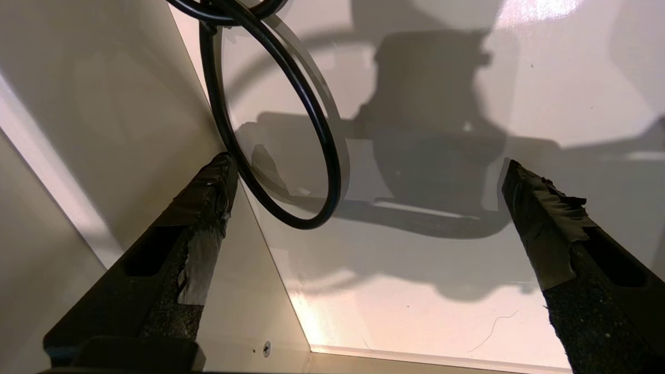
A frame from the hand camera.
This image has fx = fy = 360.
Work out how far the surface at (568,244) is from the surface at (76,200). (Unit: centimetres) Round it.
13
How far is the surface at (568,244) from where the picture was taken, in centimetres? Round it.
9
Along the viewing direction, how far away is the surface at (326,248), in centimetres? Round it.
18
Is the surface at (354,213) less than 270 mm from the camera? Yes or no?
yes
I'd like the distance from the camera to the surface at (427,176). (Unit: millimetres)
142
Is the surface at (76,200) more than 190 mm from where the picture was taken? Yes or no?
no
